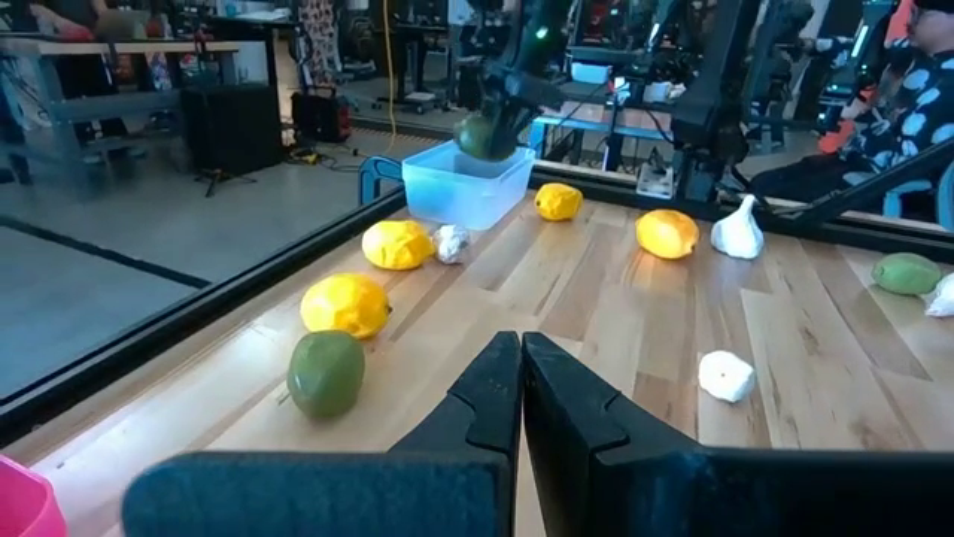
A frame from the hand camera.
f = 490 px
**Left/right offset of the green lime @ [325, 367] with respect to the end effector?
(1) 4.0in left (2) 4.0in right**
1

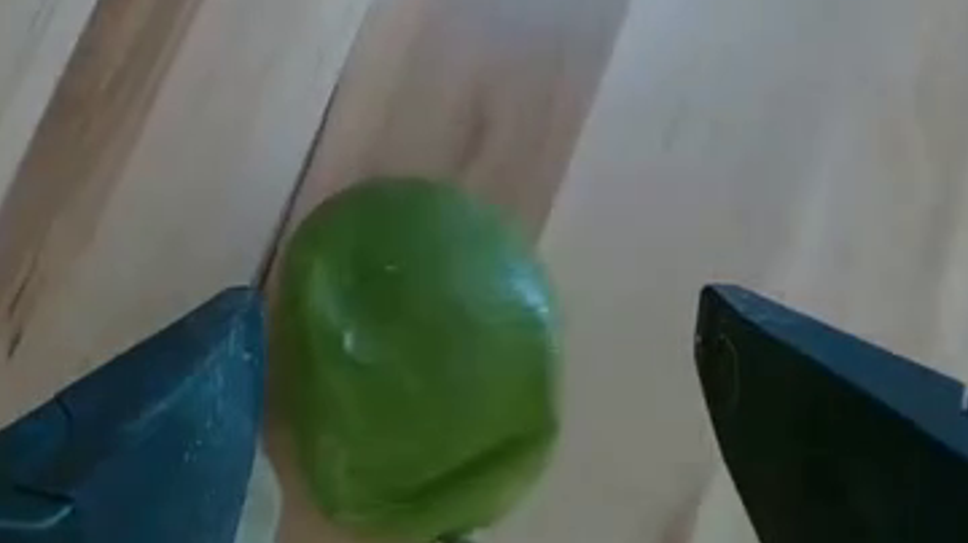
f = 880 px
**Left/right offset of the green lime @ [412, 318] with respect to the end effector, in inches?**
0.4in left

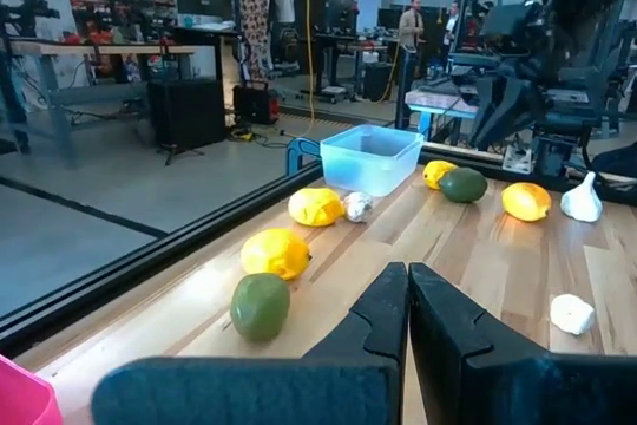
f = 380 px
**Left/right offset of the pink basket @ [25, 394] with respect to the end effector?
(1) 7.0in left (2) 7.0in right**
1

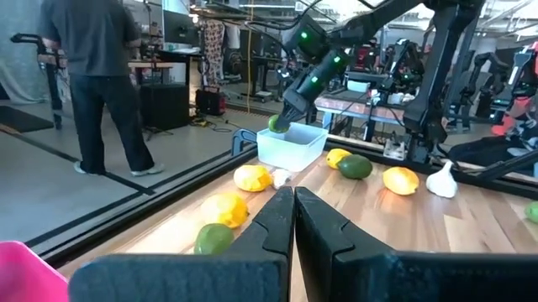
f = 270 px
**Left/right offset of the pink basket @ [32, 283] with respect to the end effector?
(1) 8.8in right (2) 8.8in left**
2

